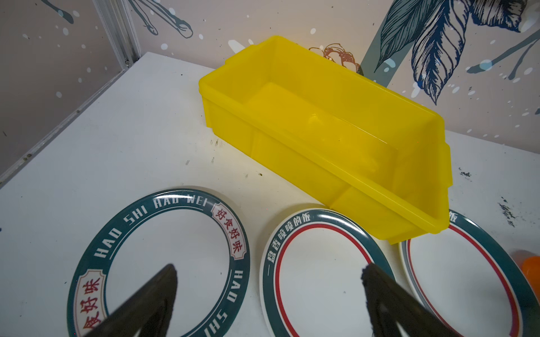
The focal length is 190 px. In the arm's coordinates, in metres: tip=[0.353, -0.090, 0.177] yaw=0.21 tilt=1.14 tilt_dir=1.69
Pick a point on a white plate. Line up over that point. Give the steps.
White plate: pixel (319, 250)
Where the gripper would land: (240, 301)
Error right in the picture ≈ 0.107 m
Error up in the picture ≈ 0.056 m
Picture right, in the arm's axes = (cos(yaw), sin(yaw)) = (cos(0.21), sin(0.21)) = (0.978, 0.208)
Picture up, in the arm's axes = (-sin(yaw), cos(yaw)) = (-0.208, 0.978)
Move = error right × picture right + error up × picture up = 0.107 × (0.978, 0.208) + 0.056 × (-0.208, 0.978) = (0.093, 0.077) m
Target = tip + move = (0.353, -0.090) + (0.093, 0.077) = (0.446, -0.013) m
Distance to move = √(0.093² + 0.077²) = 0.121 m
Lined up before the move (within 0.02 m)? 0.121 ≥ 0.02, so no
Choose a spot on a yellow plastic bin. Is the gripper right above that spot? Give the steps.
Yellow plastic bin: pixel (346, 138)
Where the gripper would land: (240, 301)
Error right in the picture ≈ 0.204 m
Error up in the picture ≈ 0.274 m
Picture right, in the arm's axes = (cos(yaw), sin(yaw)) = (cos(0.21), sin(0.21)) = (0.978, 0.208)
Picture up, in the arm's axes = (-sin(yaw), cos(yaw)) = (-0.208, 0.978)
Move = error right × picture right + error up × picture up = 0.204 × (0.978, 0.208) + 0.274 × (-0.208, 0.978) = (0.143, 0.310) m
Target = tip + move = (0.353, -0.090) + (0.143, 0.310) = (0.496, 0.220) m
Distance to move = √(0.143² + 0.310²) = 0.341 m
Lined up (within 0.02 m)? 0.341 ≥ 0.02, so no
